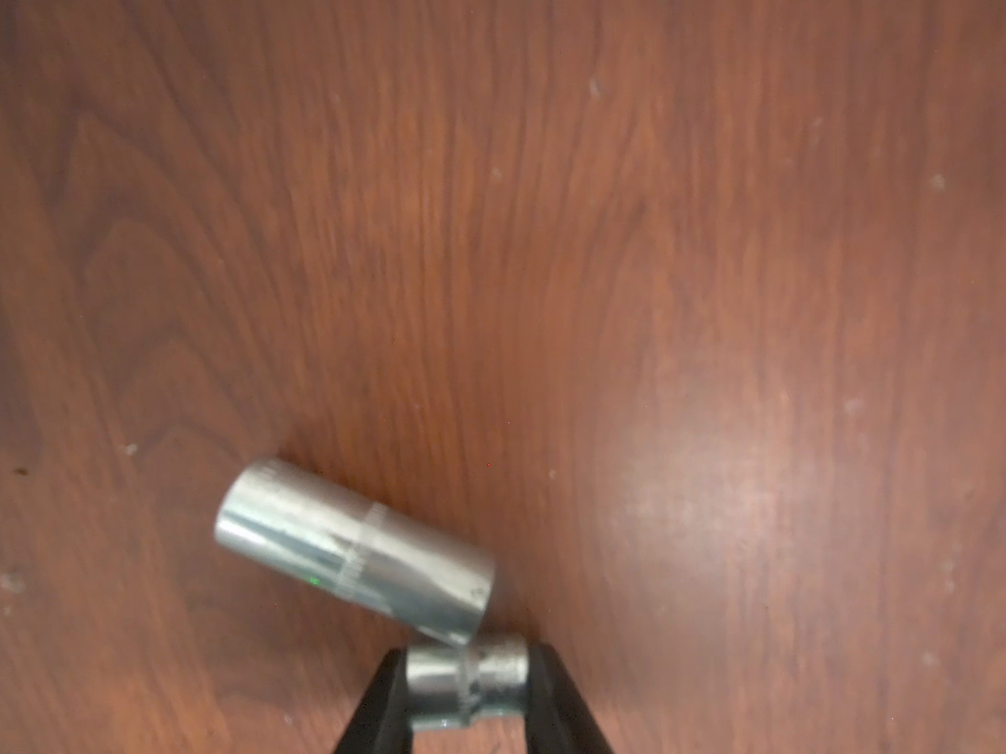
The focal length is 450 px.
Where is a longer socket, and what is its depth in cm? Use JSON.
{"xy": [353, 551], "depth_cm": 7.7}
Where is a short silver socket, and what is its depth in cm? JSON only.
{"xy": [470, 688], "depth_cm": 8.4}
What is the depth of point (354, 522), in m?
0.079
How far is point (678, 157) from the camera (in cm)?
7.3
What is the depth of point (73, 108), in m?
0.074
